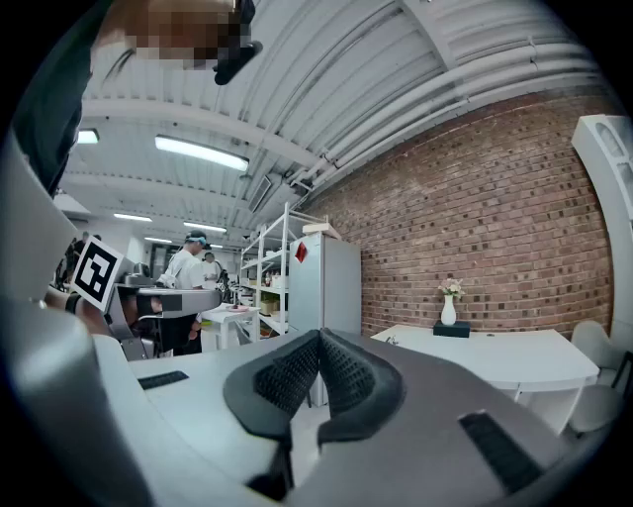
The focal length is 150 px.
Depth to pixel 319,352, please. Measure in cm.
9.9 centimeters
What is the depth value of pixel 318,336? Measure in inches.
4.0 inches
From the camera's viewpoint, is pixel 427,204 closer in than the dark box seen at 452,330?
Nope
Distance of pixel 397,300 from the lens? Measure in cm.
126.9 centimeters
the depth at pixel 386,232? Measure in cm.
144.9 centimeters
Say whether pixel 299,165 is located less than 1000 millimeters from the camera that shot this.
Nope
